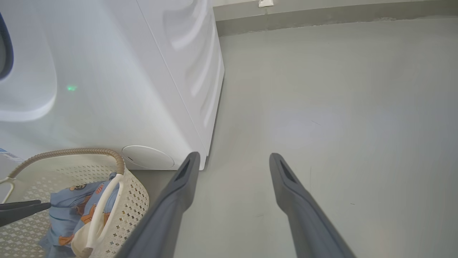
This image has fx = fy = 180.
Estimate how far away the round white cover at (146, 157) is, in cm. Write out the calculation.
True size ≈ 10.4 cm
Endpoints: (122, 149), (172, 166)
Size in the image = √((172 - 122)² + (166 - 149)²) = 53 px
Depth = focal length · true size / size in the image = 180 · 10.4 / 53 = 35.3 cm
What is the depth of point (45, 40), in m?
0.183
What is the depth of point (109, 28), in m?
0.167
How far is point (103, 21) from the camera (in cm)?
16.2
